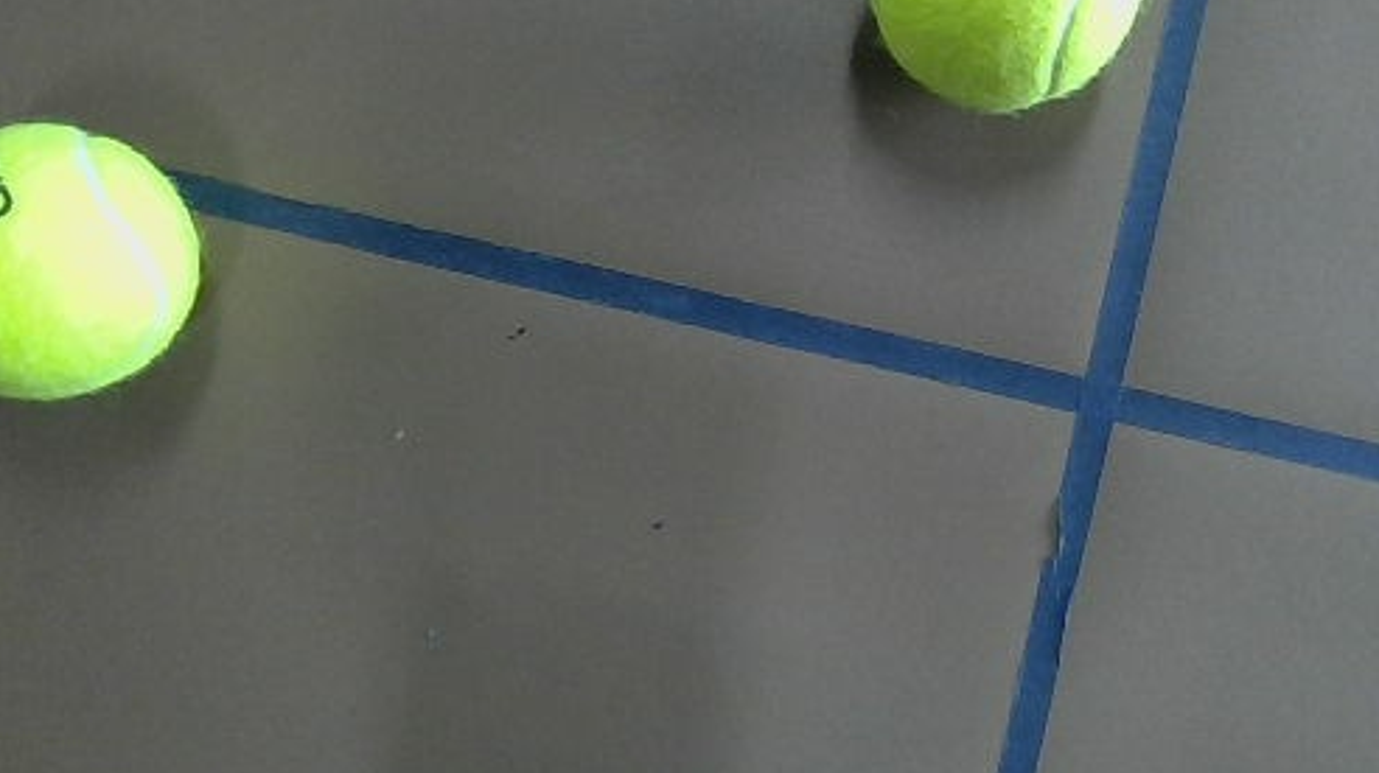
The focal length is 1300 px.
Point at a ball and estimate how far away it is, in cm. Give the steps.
Position in the image: (74, 236)
Opposite edges: (75, 130), (75, 393)
Size in pixels = 393 - 130 = 263 px
Actual size ≈ 6.3 cm
Distance = focal length × actual size / size in pixels = 1300 × 6.3 / 263 = 31.1 cm
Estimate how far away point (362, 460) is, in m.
0.35
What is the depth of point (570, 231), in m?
0.36
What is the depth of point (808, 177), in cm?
35.8
